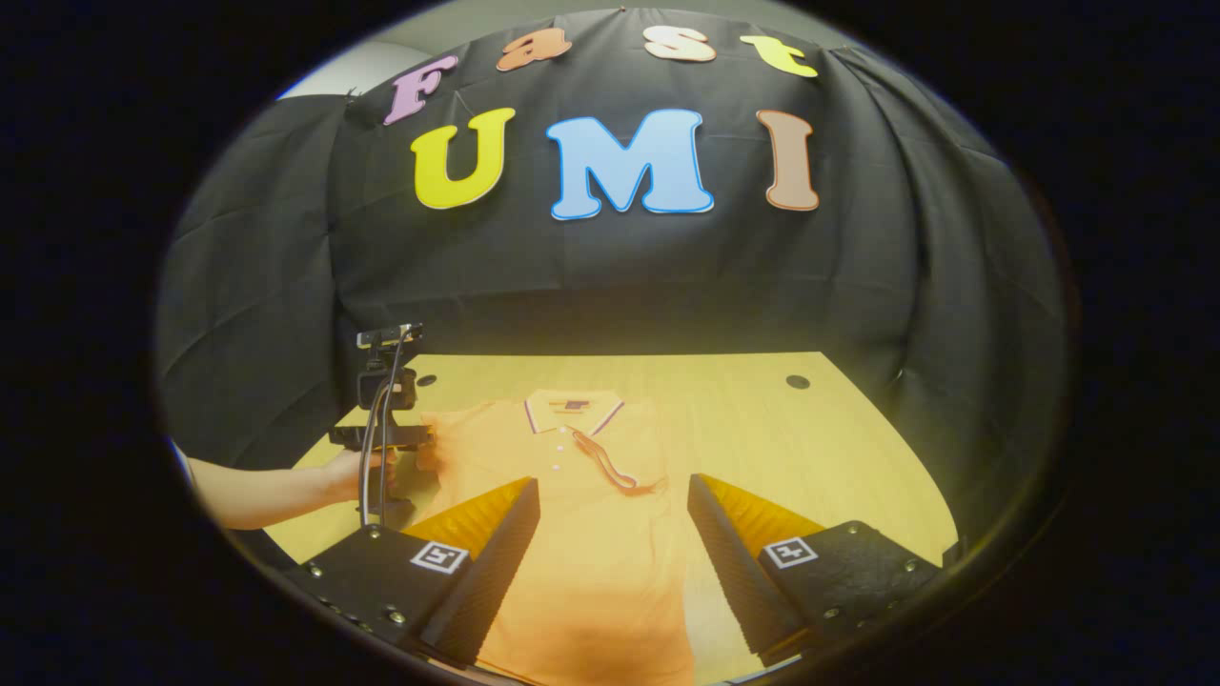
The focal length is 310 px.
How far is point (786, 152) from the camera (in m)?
0.491
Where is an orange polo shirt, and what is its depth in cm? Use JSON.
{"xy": [624, 494], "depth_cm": 34.5}
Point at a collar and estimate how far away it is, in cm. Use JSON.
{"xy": [582, 411], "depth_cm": 51.2}
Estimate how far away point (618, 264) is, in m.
0.657
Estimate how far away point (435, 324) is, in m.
0.725
